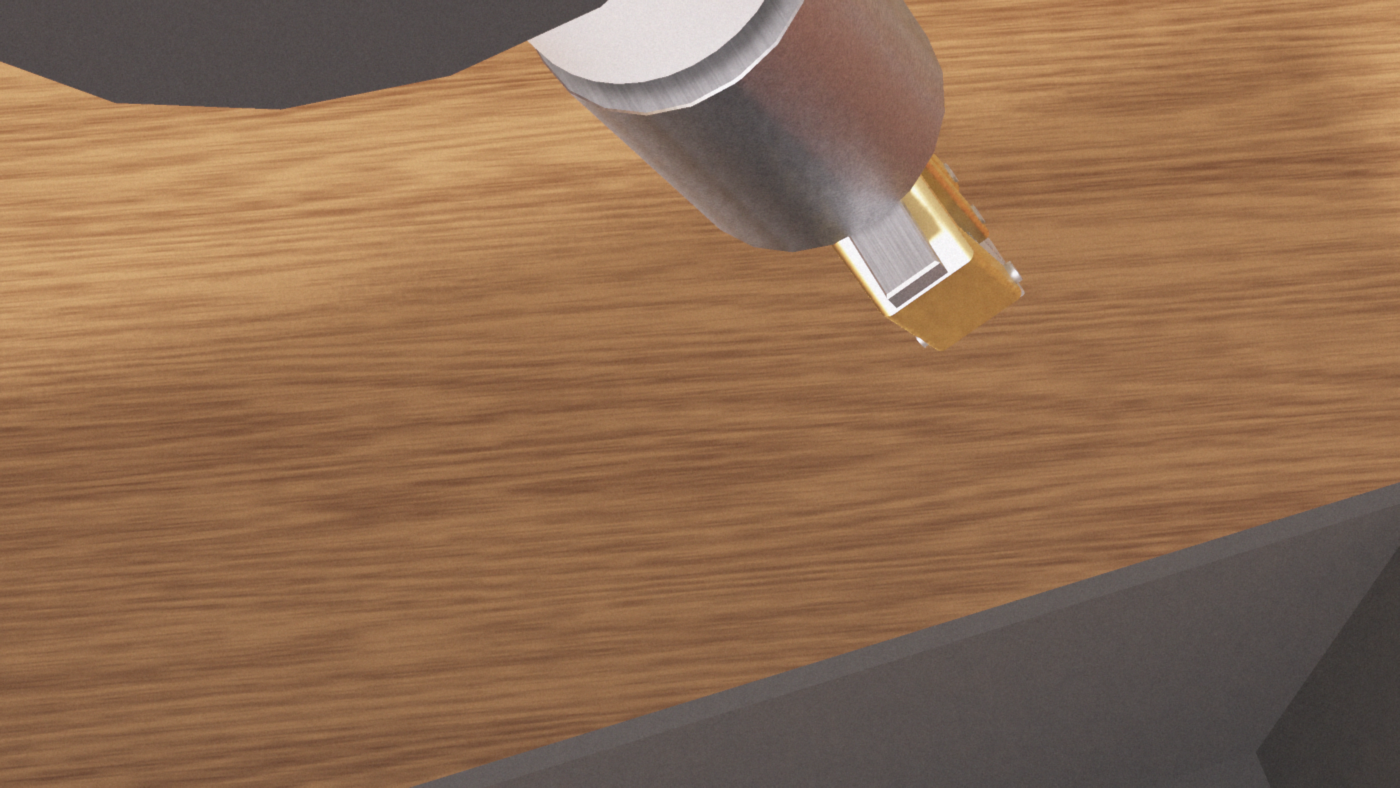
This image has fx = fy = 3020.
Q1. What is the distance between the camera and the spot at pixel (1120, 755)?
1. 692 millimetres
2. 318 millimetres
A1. 1

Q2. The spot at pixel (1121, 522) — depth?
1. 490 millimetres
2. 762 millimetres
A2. 2

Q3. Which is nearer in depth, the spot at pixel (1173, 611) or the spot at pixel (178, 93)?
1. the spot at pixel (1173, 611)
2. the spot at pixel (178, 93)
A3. 2

